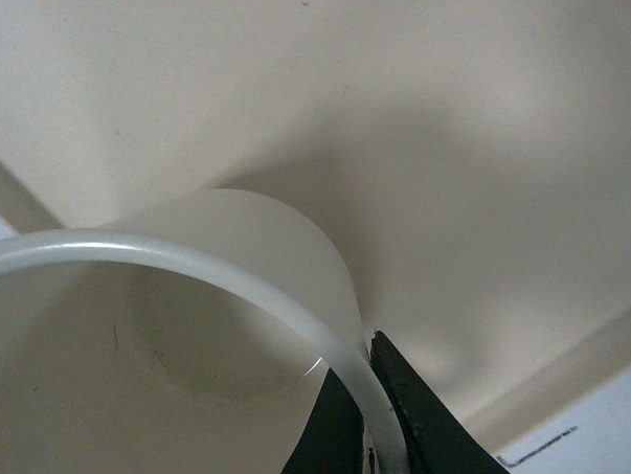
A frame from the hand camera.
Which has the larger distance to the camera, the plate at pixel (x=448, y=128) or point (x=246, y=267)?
plate at pixel (x=448, y=128)
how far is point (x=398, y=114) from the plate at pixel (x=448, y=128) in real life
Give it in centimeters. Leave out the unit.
1.9
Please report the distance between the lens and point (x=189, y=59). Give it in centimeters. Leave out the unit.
15.4
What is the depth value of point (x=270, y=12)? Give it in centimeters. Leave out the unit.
15.0
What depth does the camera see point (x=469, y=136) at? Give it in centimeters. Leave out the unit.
15.4
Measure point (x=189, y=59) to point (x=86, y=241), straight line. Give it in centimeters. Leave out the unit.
11.3
